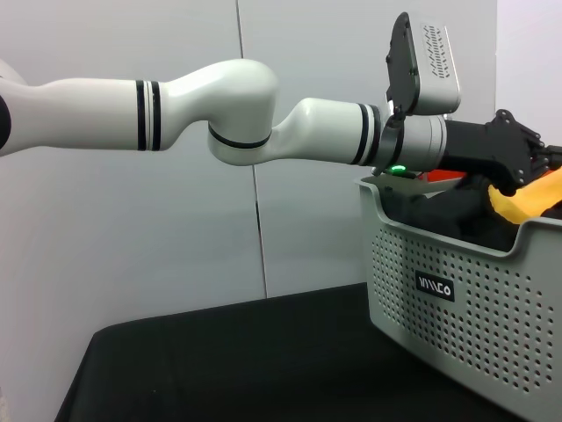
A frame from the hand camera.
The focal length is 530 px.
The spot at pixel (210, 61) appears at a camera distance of 28.9 in.
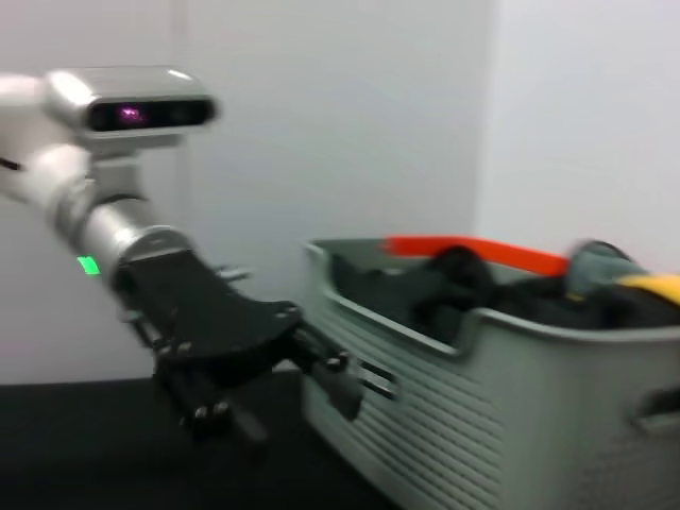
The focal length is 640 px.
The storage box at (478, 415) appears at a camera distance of 17.4 in.
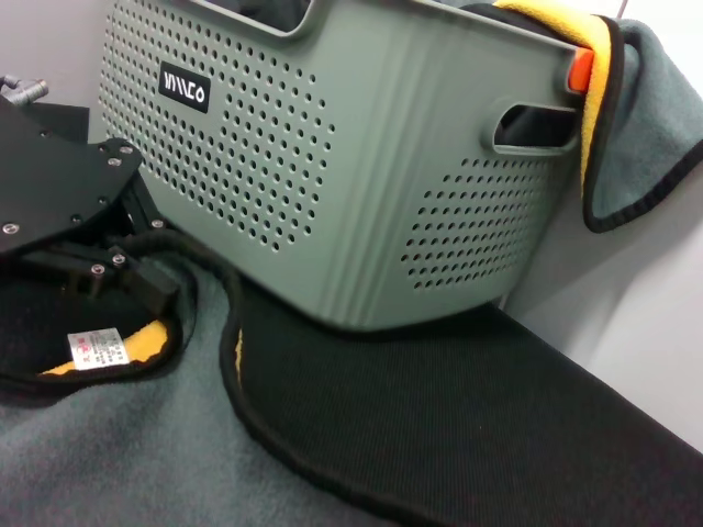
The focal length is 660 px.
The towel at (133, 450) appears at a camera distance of 10.6 in.
